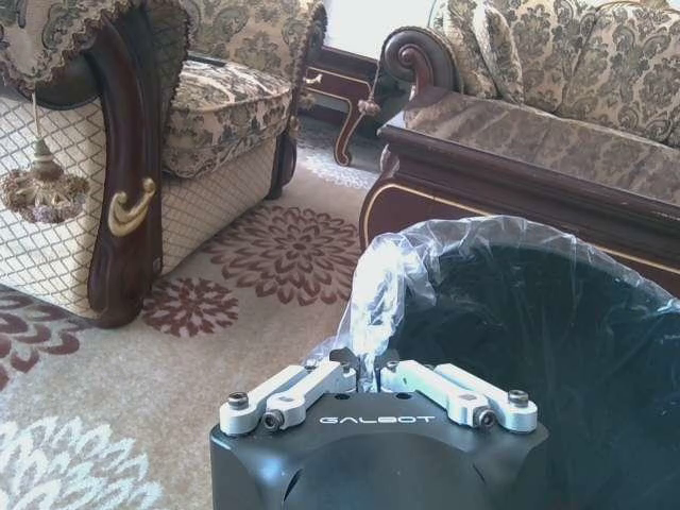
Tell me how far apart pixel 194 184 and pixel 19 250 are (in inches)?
13.65

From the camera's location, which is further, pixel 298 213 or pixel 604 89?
pixel 604 89

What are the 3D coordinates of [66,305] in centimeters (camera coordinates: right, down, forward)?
(-48.4, 7.6, 73.4)

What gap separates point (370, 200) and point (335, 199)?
0.885 metres

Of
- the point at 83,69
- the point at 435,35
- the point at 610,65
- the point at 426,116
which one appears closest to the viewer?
the point at 83,69

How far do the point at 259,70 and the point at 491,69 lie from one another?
38.66 inches

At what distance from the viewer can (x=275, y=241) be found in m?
1.248

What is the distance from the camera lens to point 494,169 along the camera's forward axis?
2.088ft

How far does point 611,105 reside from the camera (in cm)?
195.1

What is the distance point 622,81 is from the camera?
191.5 cm

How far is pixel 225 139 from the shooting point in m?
0.880

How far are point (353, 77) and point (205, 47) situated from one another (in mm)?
720

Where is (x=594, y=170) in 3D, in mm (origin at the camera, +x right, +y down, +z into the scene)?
(421, -153, 688)

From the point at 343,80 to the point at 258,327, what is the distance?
127.5 centimetres

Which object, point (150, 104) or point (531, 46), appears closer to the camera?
point (150, 104)

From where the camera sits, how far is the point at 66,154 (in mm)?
628

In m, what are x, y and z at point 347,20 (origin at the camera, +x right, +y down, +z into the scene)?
(0.042, -1.374, 2.360)

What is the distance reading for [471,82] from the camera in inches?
65.67

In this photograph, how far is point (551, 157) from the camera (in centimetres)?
70.3

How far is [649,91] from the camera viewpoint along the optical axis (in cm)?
190.4

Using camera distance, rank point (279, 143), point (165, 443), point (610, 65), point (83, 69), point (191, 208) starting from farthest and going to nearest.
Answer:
point (610, 65) > point (279, 143) > point (191, 208) > point (165, 443) > point (83, 69)

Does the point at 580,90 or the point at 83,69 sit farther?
the point at 580,90

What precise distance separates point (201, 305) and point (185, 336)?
103 millimetres
